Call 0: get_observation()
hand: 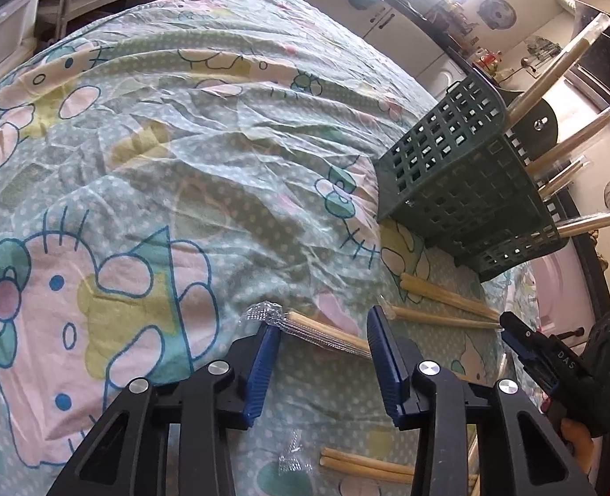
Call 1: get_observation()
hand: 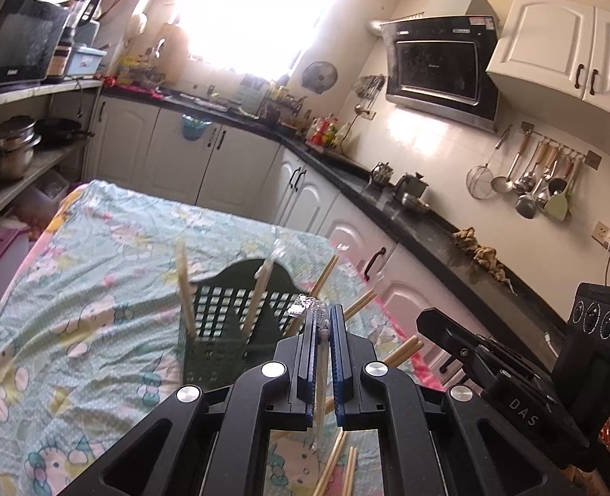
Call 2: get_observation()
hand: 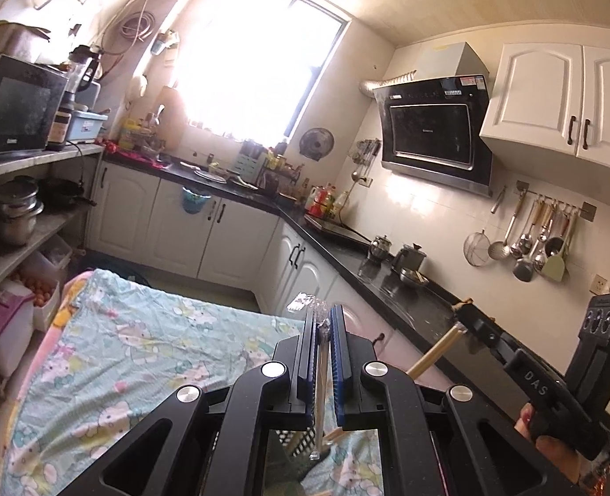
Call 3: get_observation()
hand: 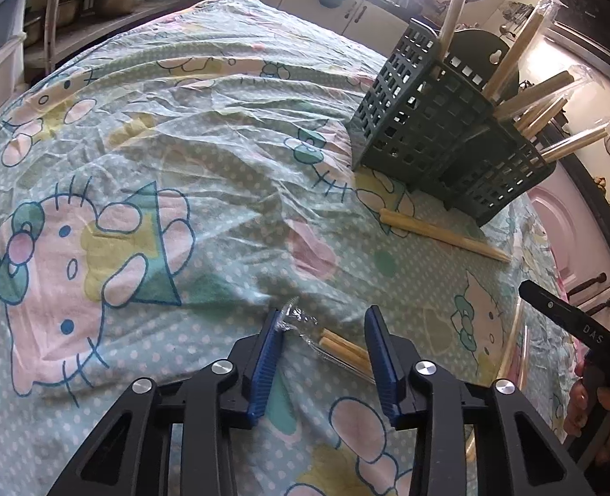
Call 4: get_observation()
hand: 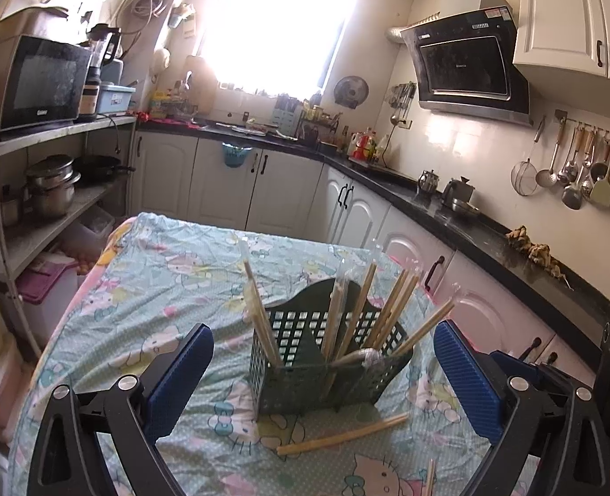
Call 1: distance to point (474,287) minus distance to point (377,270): -10.4 in
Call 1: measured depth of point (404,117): 61.3 in
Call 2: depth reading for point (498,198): 41.2 in
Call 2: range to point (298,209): 77.9 in
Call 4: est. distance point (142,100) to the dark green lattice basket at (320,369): 80.1 in
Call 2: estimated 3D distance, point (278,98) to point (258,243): 50.7 in
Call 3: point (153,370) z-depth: 3.4 in
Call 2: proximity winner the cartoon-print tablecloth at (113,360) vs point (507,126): the cartoon-print tablecloth at (113,360)
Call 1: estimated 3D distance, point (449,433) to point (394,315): 28.9 in
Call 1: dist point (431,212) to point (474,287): 32.4 in
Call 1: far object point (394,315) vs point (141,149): point (141,149)
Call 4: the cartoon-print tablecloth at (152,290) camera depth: 16.4 in
